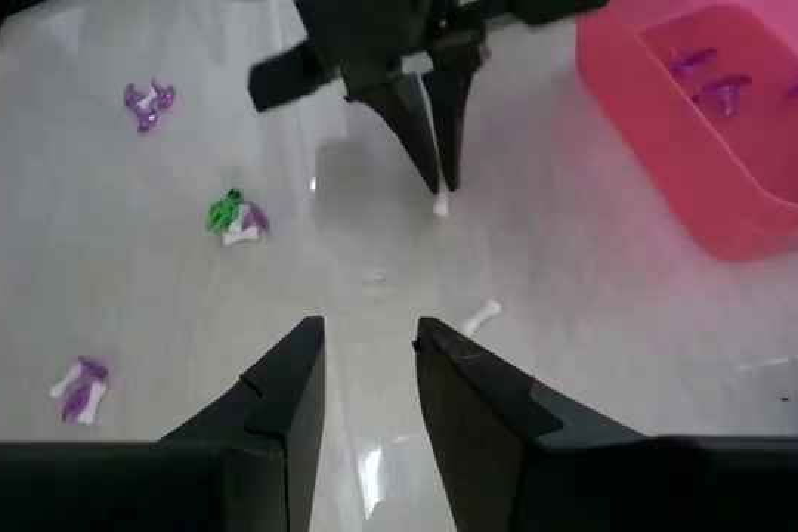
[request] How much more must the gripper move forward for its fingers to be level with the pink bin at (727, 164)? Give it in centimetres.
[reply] Looks like 10.4 cm.
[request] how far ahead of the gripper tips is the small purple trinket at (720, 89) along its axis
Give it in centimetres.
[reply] Roughly 19.5 cm ahead of the tips.
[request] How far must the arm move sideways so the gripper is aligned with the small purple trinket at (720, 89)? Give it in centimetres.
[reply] From here, 21.0 cm right.
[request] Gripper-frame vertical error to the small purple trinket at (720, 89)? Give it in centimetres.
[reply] The gripper's vertical error to the small purple trinket at (720, 89), expressed in its own frame, is 5.3 cm up.
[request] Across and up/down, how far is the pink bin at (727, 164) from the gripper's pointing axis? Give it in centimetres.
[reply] The alignment correction needed for the pink bin at (727, 164) in the gripper's frame is 15.3 cm right and 2.4 cm up.
